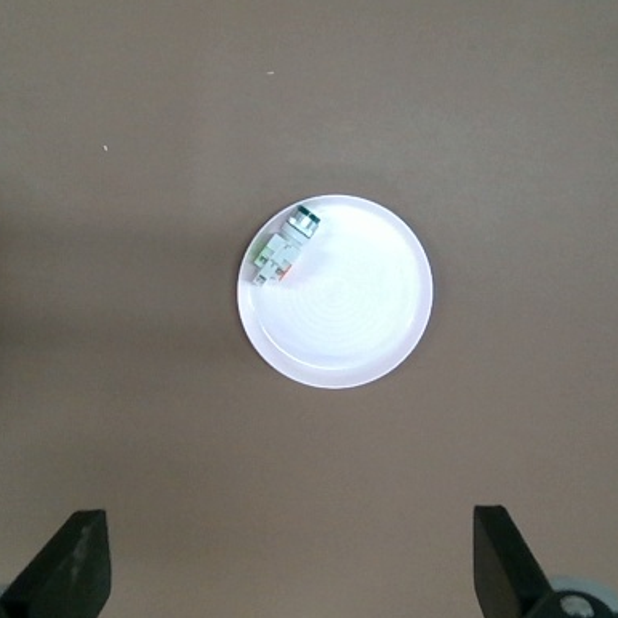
Q: how wide would u say the pink plate located at x=353, y=314 is
Measure in mm. Digits only.
A: 186
Q: Quick one: depth of the pink plate located at x=353, y=314? Measure in mm. Digits only.
A: 604
